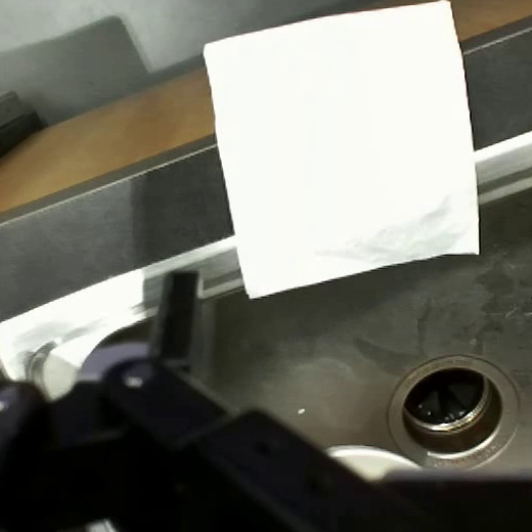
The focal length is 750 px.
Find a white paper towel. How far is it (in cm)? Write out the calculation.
Pixel: (343, 148)
Opposite edges: (324, 18), (372, 270)
Size in the image = sqrt((372 - 324)^2 + (270 - 18)^2) = 257 px
Actual size: about 15.1 cm
Depth = focal length * actual size / size in the image = 750 * 15.1 / 257 = 44.1 cm
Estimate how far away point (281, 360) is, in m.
0.633
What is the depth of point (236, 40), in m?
0.434
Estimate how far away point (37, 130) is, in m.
1.218
